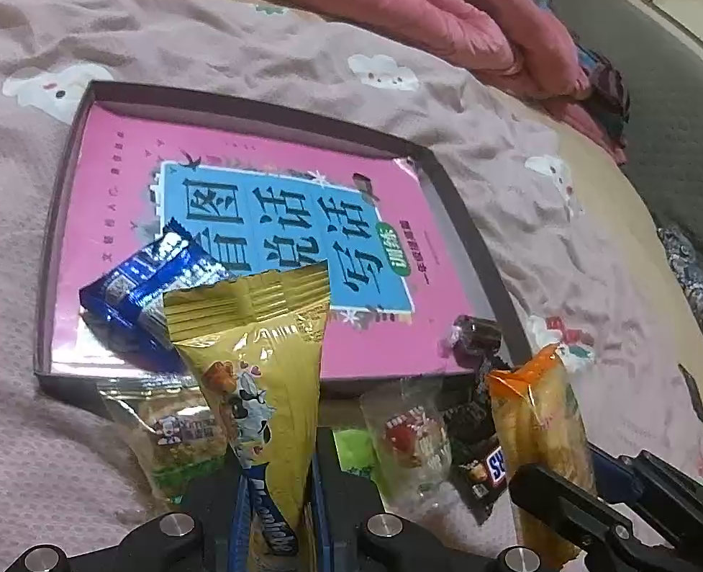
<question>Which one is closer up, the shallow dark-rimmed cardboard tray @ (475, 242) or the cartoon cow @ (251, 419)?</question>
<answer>The cartoon cow.</answer>
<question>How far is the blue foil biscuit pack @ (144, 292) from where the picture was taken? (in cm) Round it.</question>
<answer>Around 18 centimeters.</answer>
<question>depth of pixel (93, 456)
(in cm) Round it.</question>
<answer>Around 15 centimeters.</answer>
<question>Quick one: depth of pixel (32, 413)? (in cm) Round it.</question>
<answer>Around 14 centimeters.</answer>
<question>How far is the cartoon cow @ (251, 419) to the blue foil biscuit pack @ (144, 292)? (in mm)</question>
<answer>Around 124 millimeters.</answer>
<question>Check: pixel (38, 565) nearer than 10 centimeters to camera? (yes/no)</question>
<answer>Yes.</answer>
